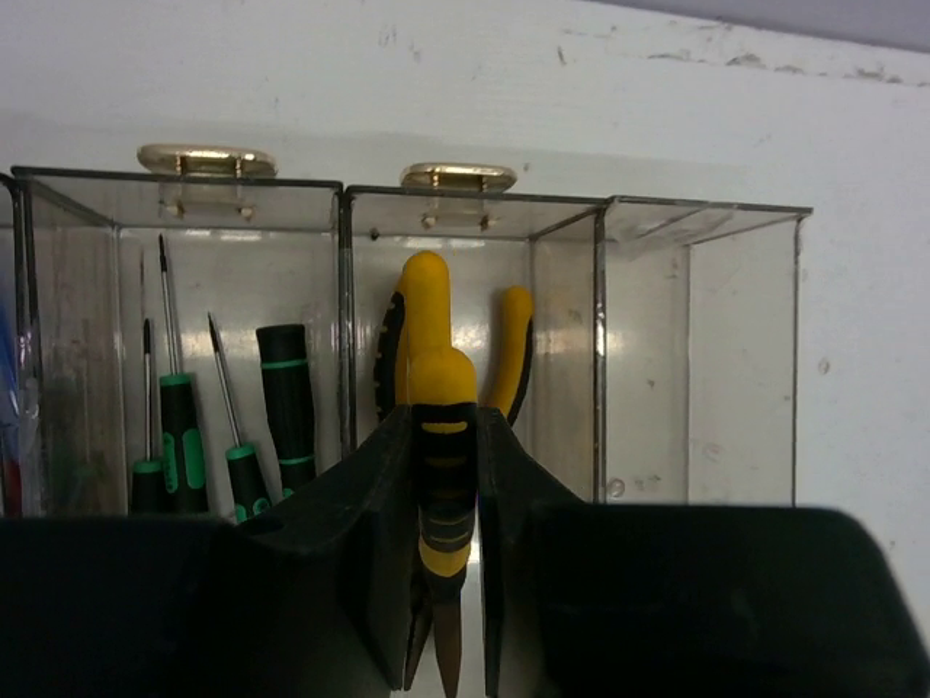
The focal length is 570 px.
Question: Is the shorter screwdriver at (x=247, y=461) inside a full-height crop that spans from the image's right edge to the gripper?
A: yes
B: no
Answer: B: no

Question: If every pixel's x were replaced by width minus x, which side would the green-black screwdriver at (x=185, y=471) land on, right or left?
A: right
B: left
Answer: A: right

